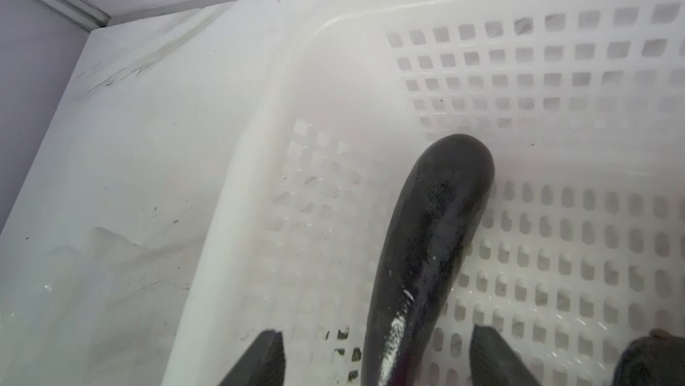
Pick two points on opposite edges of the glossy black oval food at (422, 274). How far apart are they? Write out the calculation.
True span: about 3.5 cm
Endpoints: (380, 259), (450, 285)
Span in pixels = sqrt((450 - 380)^2 + (285 - 259)^2) = 75 px
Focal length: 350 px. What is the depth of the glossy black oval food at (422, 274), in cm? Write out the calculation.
Distance from the camera = focal length * true span / span in pixels = 350 * 3.5 / 75 = 16.3 cm
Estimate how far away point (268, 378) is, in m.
0.084
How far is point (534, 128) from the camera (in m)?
0.176
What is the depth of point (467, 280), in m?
0.193
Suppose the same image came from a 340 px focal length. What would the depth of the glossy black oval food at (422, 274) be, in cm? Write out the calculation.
Distance from the camera = focal length * true span / span in pixels = 340 * 3.5 / 75 = 15.9 cm
